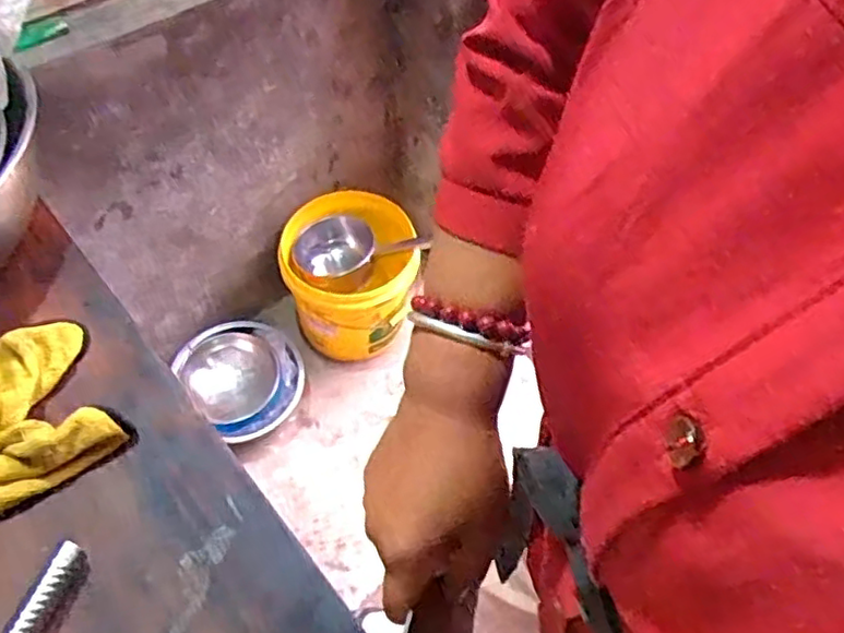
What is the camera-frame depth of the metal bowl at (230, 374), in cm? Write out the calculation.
Edge pixels: (205, 330), (278, 427)
Real size across the line of sight: about 24.1 cm
Apparent size = sqrt((278 - 205)^2 + (427 - 330)^2) = 121 px
Focal length: about 690 px
Distance from the camera = focal length * real size / apparent size = 690 * 24.1 / 121 = 137.4 cm
